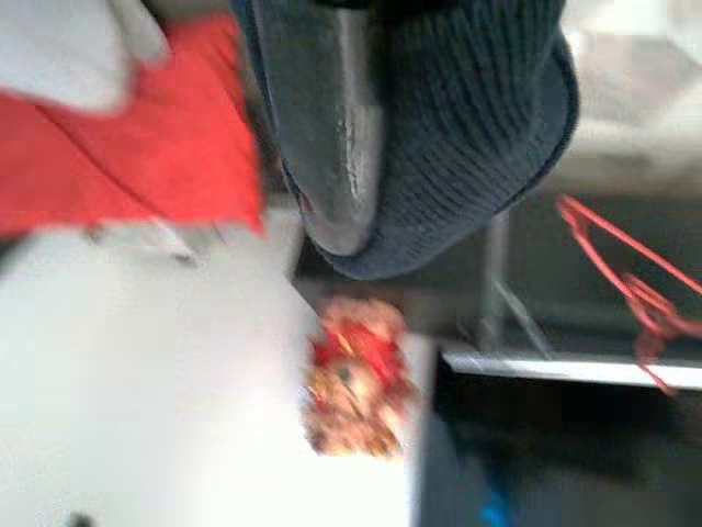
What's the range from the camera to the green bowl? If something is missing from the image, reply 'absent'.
absent

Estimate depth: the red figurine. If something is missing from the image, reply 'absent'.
Approximately 110 cm.

